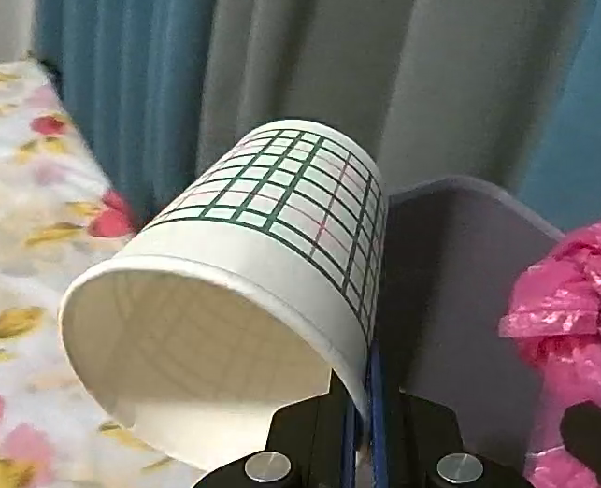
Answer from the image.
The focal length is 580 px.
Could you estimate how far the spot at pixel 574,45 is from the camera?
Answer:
approx. 34 centimeters
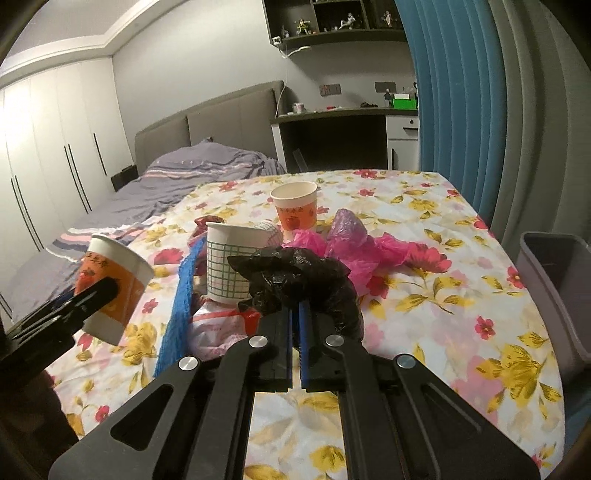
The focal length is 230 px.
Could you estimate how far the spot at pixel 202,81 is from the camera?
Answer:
approx. 167 centimeters
